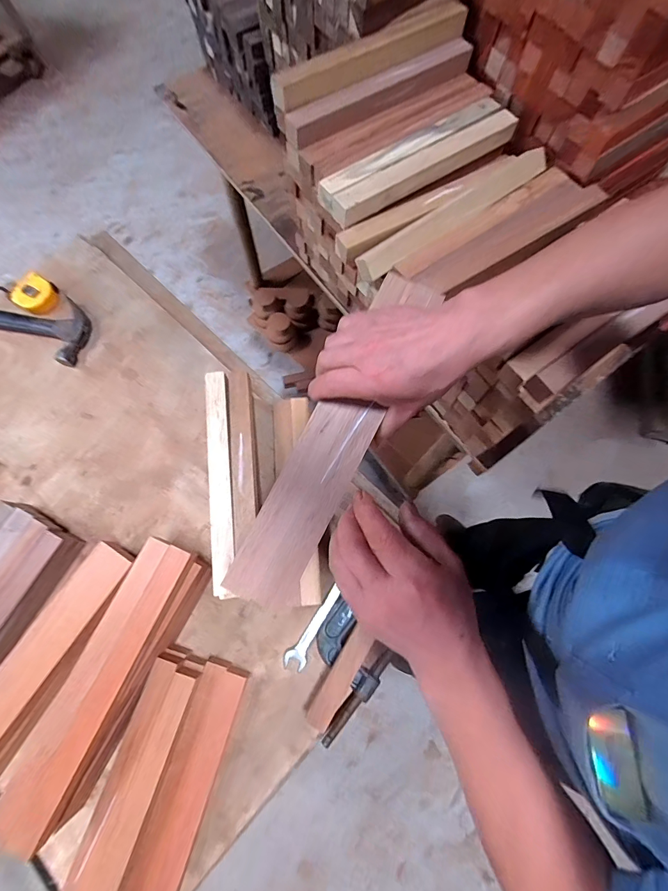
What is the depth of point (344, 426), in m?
0.332
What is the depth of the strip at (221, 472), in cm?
53.5
